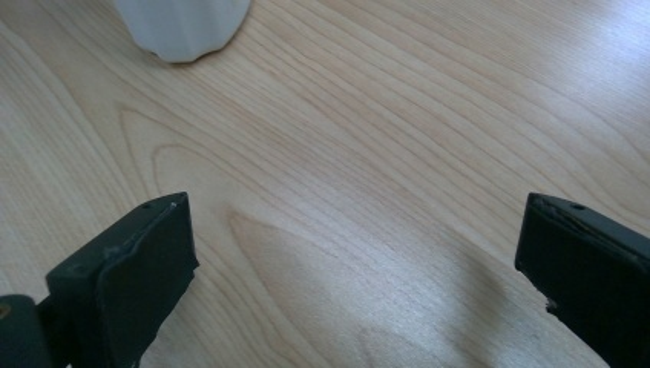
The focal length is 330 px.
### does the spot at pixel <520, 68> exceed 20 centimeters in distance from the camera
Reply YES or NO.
NO

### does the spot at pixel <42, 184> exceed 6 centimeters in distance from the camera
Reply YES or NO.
YES

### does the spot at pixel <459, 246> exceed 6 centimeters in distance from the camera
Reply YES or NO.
YES

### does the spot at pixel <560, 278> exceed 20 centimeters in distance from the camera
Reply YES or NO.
NO

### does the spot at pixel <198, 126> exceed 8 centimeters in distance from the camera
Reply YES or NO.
YES

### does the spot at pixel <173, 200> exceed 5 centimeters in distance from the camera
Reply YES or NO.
YES

